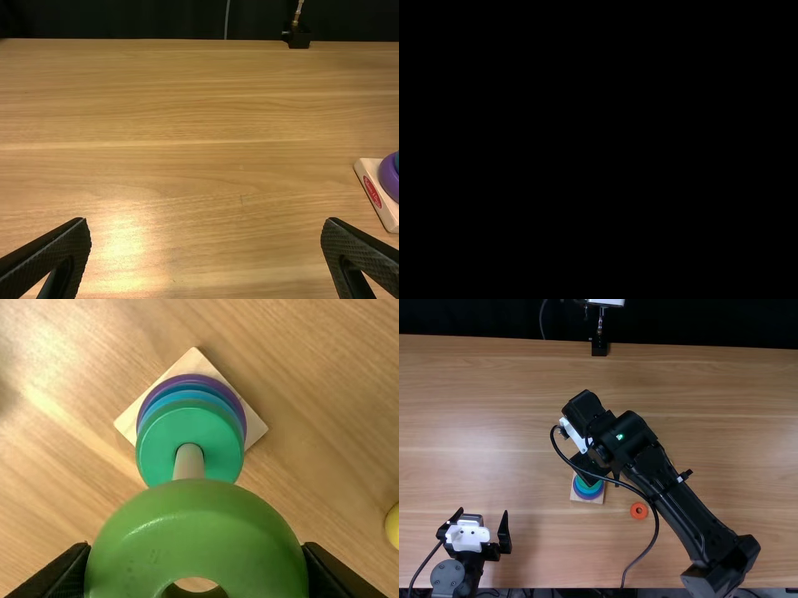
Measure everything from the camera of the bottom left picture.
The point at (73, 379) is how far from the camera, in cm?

I'd estimate 26.9 cm.

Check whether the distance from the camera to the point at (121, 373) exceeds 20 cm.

Yep.

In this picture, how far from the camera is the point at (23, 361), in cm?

The depth is 26.4 cm.

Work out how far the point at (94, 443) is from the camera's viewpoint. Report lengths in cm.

Somewhere near 28.3 cm.

